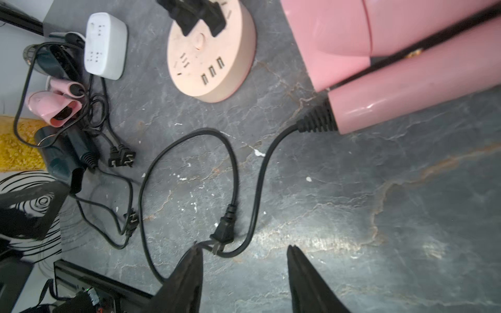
how much to nudge the hand left or right for the plug near 224,230 1.0 in to the left
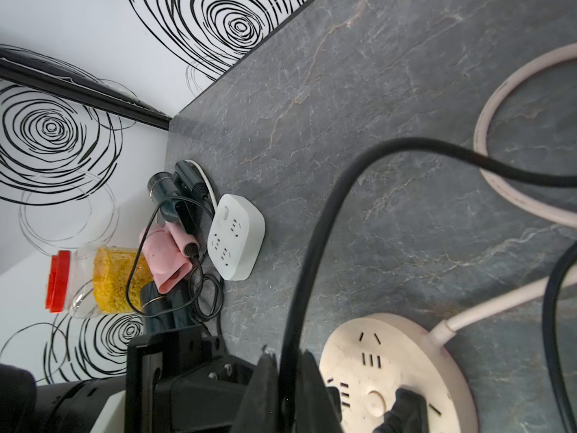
how much to nudge the hand left or right for the white power strip 2.7 in to the left
